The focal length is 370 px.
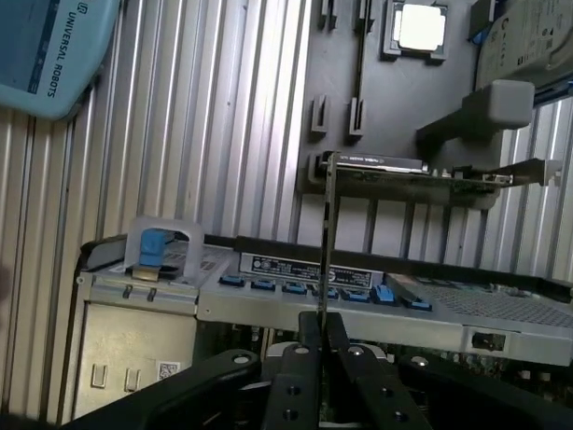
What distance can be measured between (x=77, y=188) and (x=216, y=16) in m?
0.226

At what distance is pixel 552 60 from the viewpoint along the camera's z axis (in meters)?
0.265

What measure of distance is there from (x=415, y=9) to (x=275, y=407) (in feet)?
1.273

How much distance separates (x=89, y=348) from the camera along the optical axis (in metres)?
0.215

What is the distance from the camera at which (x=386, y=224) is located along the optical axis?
38.4 cm

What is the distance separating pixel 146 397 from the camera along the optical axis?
0.082m

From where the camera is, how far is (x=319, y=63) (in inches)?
14.53

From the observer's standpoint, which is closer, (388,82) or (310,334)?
(310,334)

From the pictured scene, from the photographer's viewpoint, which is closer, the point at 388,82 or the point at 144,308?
the point at 144,308

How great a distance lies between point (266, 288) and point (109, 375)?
0.106 meters

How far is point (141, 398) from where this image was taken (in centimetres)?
8.2

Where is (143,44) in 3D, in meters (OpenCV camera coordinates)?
(-0.145, -0.173, 0.372)

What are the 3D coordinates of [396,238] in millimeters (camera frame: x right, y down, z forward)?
(115, 25, 385)

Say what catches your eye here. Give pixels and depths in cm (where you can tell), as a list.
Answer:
- expansion card [440, 180]: 31.2 cm
- holder [365, 92]: 36.9 cm
- processor [421, 28]: 35.4 cm
- ram [325, 242]
- hard drive [533, 40]: 28.6 cm

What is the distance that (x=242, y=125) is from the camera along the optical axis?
1.232 ft

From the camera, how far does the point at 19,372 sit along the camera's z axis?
1.249 ft

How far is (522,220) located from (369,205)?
166 millimetres

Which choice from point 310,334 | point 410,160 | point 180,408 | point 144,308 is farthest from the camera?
point 410,160
